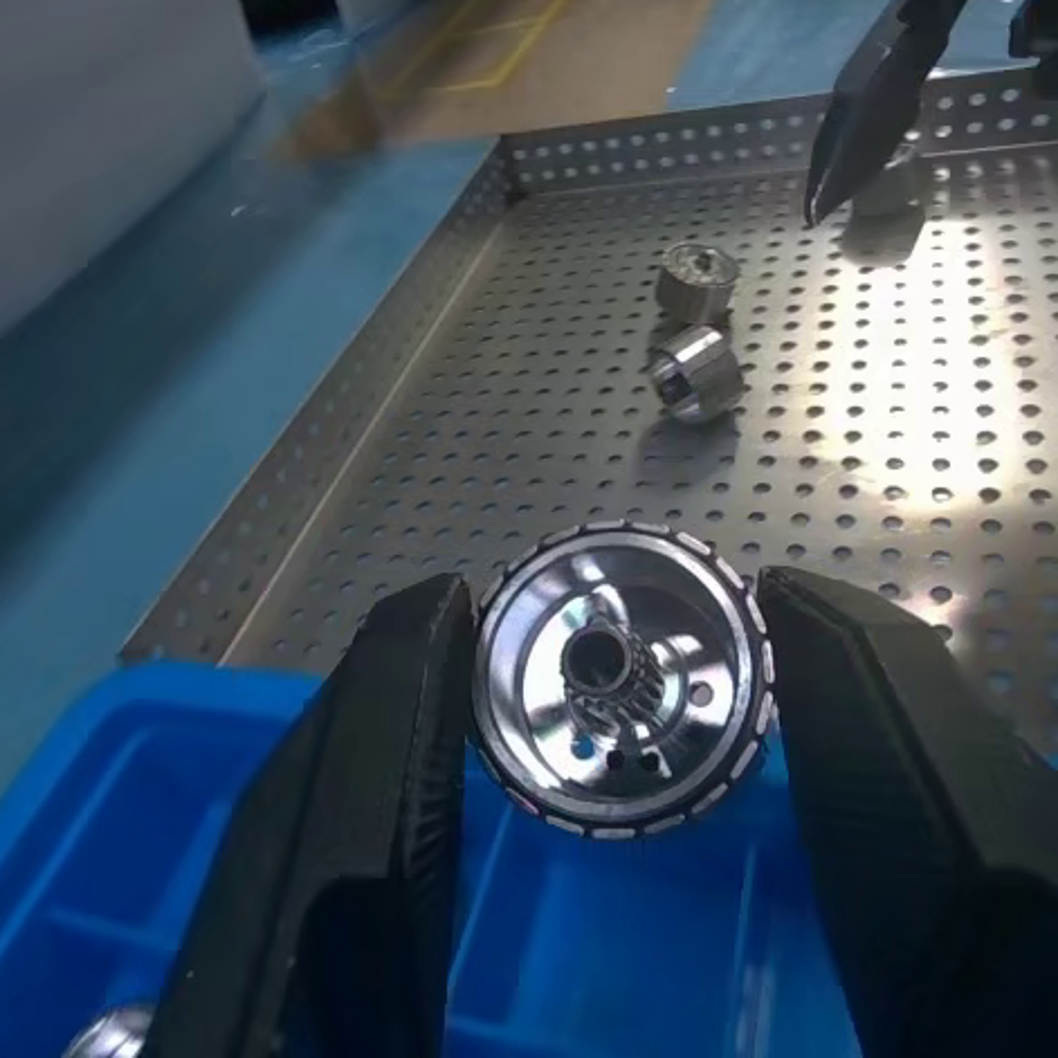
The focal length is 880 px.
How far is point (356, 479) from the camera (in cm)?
37.9
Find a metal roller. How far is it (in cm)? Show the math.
Position in the image: (625, 659)
Edges: (623, 524), (623, 836)
Span in pixels = 836 − 524 = 312 px
True span ≈ 3.7 cm
Distance = focal length × true span ÷ span in pixels = 880 × 3.7 ÷ 312 = 10.4 cm
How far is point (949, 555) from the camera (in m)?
0.272
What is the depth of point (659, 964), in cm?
19.7
